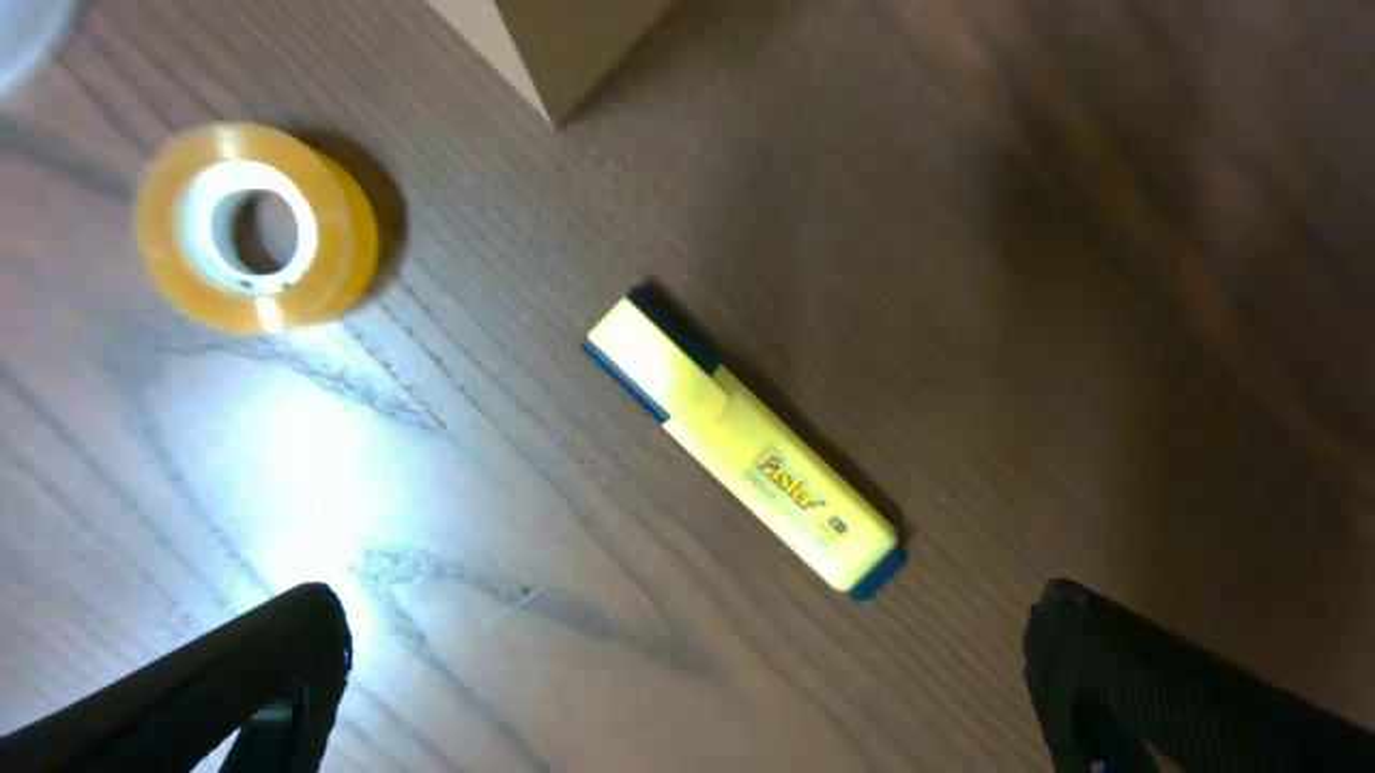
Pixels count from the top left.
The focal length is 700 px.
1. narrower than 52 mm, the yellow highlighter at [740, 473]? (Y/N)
Y
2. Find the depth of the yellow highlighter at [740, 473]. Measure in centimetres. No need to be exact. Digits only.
20
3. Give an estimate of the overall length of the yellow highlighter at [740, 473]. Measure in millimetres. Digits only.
114
